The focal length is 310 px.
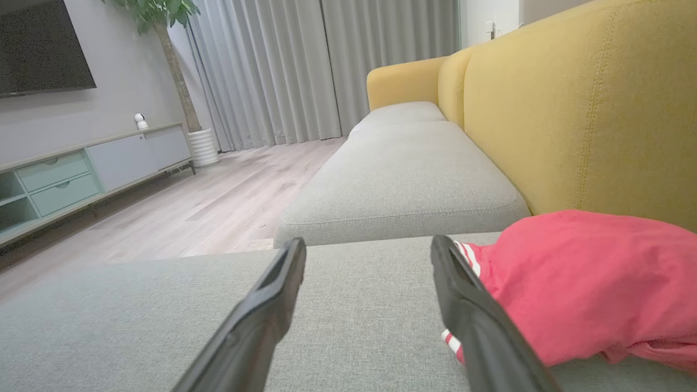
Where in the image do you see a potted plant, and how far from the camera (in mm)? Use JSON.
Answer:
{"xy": [161, 7], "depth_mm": 3041}

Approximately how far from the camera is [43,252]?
5.981 ft

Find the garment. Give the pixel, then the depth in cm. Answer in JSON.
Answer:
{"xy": [596, 285], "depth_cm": 20.3}

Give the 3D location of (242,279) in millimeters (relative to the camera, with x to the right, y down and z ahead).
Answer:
(-140, 112, 412)

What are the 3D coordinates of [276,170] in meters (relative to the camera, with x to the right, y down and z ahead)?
(-0.630, -0.219, 2.804)

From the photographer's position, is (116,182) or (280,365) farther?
(116,182)

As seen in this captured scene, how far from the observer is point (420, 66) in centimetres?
276.3

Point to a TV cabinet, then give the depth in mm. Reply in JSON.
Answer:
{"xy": [53, 178], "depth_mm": 1946}

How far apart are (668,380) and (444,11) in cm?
396.0

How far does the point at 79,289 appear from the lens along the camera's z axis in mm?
485

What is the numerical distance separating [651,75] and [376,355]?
542 mm

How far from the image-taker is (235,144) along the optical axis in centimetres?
433.3

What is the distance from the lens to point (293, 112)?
405.8cm

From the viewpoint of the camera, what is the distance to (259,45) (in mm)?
3830

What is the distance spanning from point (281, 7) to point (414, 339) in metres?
4.141

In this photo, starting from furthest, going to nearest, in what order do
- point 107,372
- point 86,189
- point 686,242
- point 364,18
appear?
point 364,18
point 86,189
point 107,372
point 686,242

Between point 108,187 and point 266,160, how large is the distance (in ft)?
4.519

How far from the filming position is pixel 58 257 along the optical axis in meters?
1.698

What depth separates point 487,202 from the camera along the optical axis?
24.59 inches

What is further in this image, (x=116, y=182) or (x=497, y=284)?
(x=116, y=182)
